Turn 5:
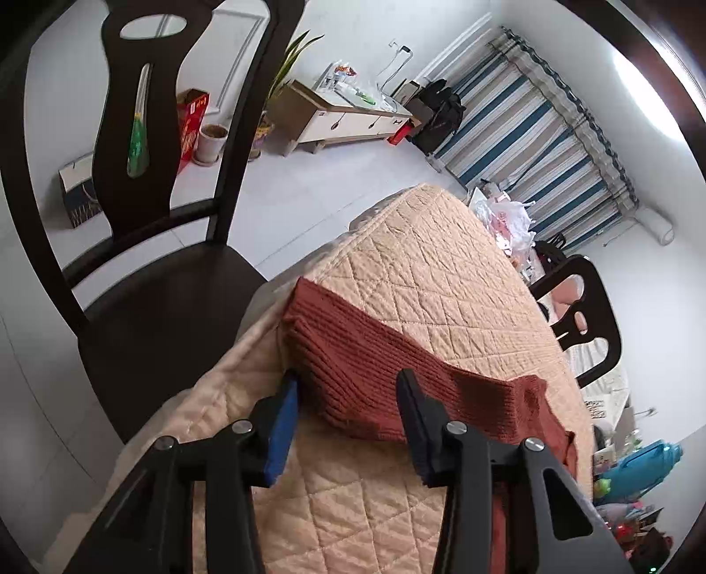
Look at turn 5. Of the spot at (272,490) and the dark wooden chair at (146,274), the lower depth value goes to the spot at (272,490).
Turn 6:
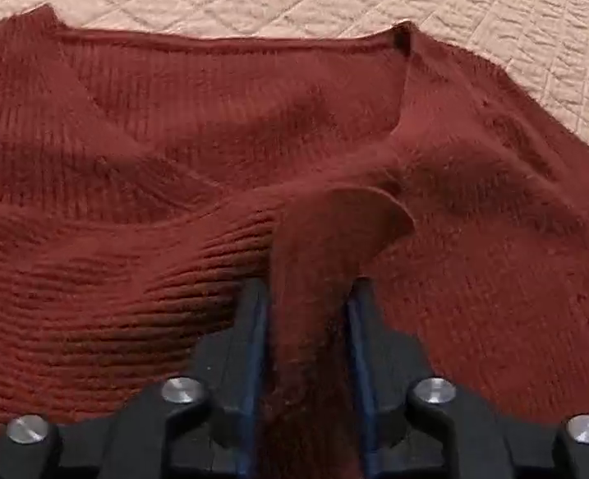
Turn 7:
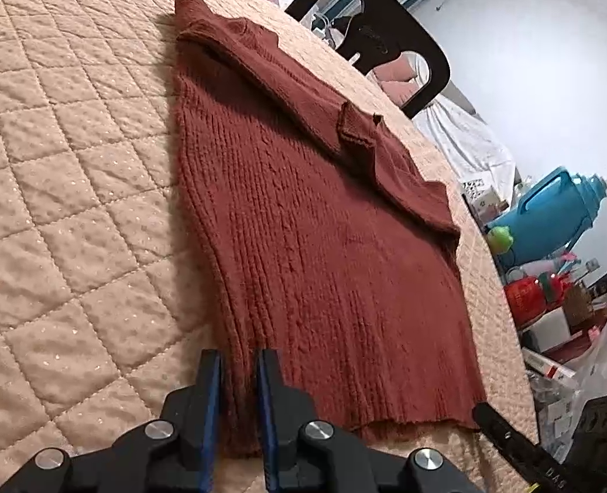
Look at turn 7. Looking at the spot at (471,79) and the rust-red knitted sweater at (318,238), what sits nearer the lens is the rust-red knitted sweater at (318,238).
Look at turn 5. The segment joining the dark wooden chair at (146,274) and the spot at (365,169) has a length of 189.9 centimeters.
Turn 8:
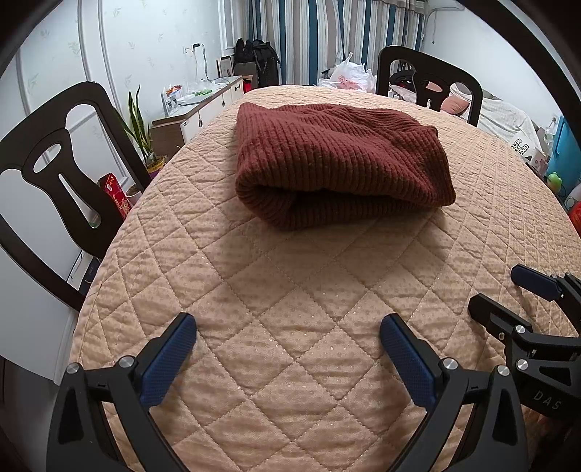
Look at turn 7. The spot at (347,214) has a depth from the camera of 24.8 centimeters.
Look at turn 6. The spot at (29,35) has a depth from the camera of 17.3 centimeters.
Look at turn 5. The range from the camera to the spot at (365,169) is 190.7 centimeters.
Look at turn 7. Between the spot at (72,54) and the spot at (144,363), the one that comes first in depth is the spot at (144,363).
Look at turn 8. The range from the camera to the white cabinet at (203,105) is 145.0 centimeters.
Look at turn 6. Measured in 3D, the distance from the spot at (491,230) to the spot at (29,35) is 20.6 centimeters.
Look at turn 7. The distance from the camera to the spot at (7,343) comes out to 7.6 centimeters.
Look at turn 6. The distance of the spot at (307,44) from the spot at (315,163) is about 7.4 centimeters.
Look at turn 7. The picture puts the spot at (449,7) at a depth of 319.7 centimeters.
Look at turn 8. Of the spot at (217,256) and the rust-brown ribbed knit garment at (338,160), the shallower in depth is the rust-brown ribbed knit garment at (338,160).
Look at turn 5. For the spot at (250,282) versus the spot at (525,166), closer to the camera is the spot at (250,282).
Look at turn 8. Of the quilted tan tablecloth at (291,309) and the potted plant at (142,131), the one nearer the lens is the quilted tan tablecloth.
